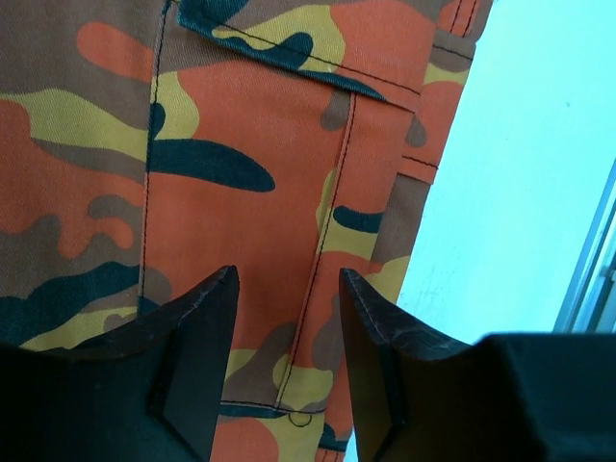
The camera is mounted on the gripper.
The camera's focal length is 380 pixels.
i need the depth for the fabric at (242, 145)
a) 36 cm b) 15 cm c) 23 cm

b)

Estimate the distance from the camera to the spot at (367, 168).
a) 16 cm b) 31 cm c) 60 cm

a)

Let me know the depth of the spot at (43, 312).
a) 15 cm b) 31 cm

a)

